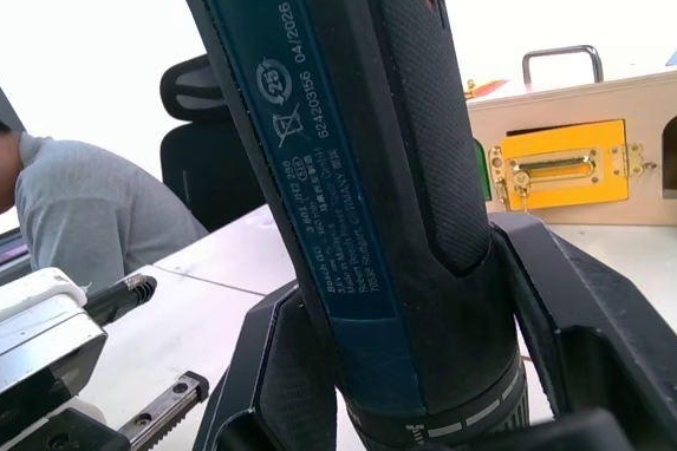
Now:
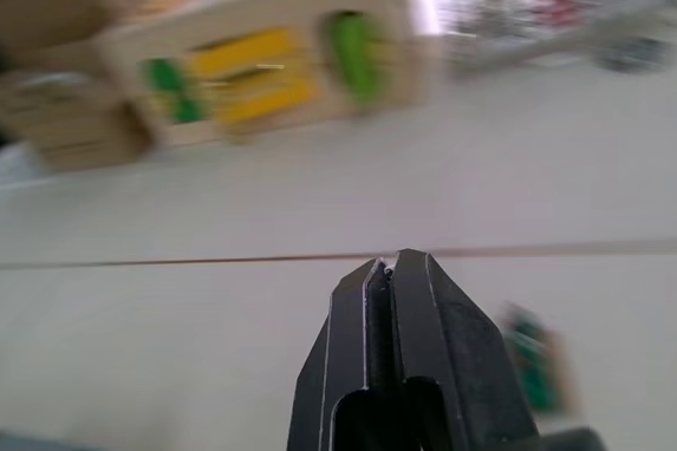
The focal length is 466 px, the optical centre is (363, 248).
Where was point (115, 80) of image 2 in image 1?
hidden
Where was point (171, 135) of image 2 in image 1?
hidden
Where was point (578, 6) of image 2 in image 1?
out of view
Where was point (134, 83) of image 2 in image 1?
hidden
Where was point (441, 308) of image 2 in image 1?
on the gripper
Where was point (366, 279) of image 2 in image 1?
on the gripper
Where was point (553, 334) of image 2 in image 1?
out of view
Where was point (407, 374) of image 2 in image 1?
on the gripper
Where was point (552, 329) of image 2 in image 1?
out of view
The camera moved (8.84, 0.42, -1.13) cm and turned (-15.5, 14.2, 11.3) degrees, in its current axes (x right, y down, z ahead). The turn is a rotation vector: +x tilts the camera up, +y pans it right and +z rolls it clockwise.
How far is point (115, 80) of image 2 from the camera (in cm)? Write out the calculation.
In image 1: hidden, so can't triangulate
Estimated depth ≈ 48.8 cm
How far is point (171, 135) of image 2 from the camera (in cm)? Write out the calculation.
In image 1: hidden, so can't triangulate
Estimated depth ≈ 50.0 cm
